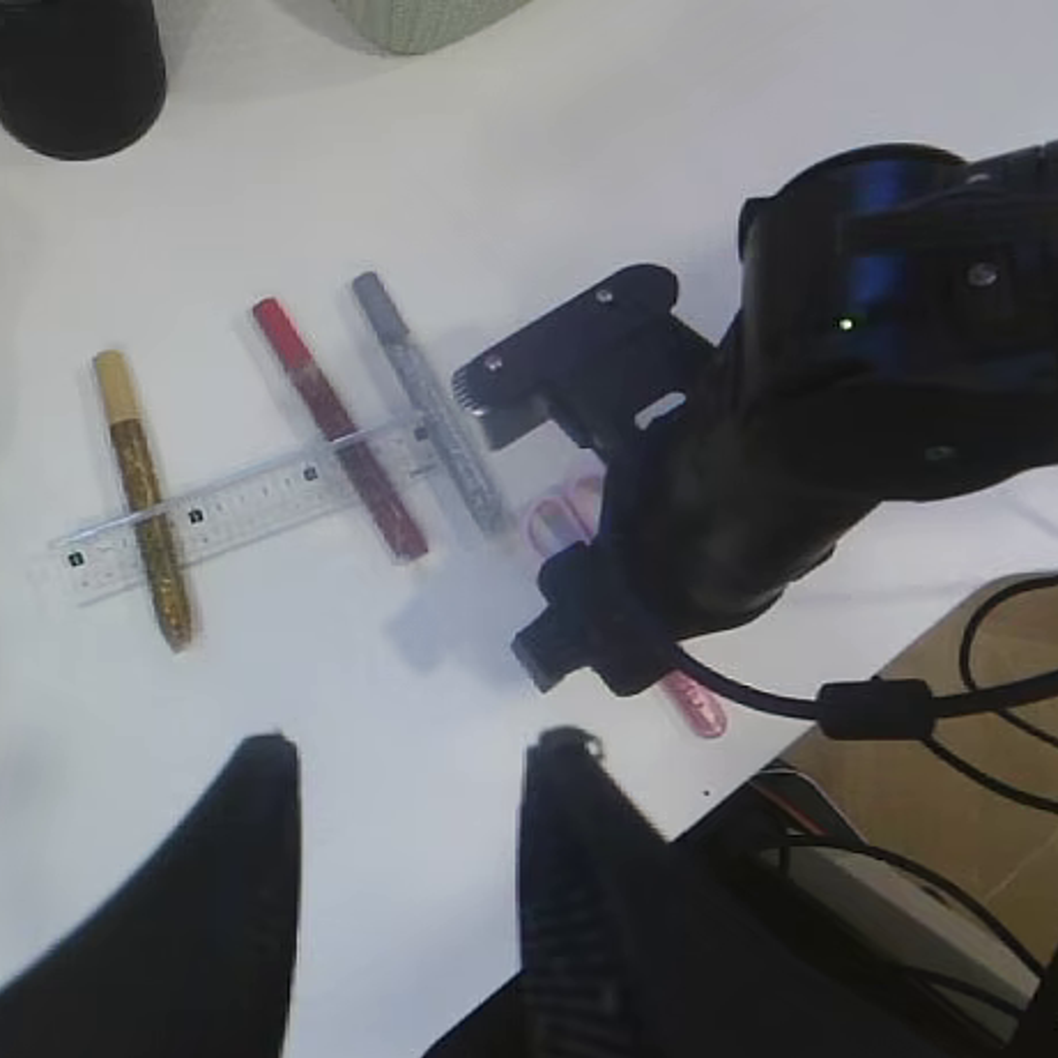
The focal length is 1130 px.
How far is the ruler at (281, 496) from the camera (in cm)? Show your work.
Real size: about 16.3 cm
Edge pixels: (59, 573), (432, 444)
Size in pixels = sqrt((432 - 59)^2 + (573 - 444)^2) = 395 px
Depth = focal length * real size / size in pixels = 1130 * 16.3 / 395 = 46.6 cm
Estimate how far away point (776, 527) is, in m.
0.29
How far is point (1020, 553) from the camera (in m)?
0.50
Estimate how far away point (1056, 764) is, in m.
1.17
